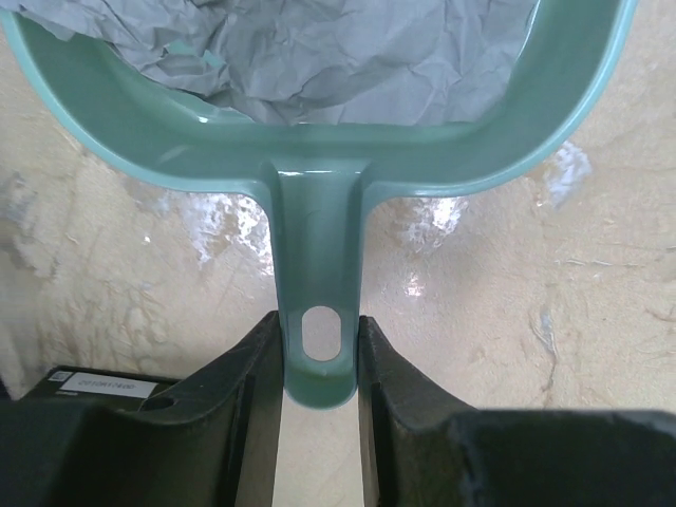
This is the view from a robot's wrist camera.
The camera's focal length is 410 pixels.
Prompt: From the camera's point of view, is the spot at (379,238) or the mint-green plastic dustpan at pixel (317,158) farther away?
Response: The spot at (379,238)

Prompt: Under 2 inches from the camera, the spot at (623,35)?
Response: No

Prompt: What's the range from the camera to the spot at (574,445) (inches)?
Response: 1.3 inches

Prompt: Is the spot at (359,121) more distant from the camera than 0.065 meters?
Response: Yes

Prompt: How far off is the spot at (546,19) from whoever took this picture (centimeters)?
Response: 11.1 centimeters

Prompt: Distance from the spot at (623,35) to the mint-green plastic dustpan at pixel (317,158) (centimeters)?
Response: 7.8 centimeters

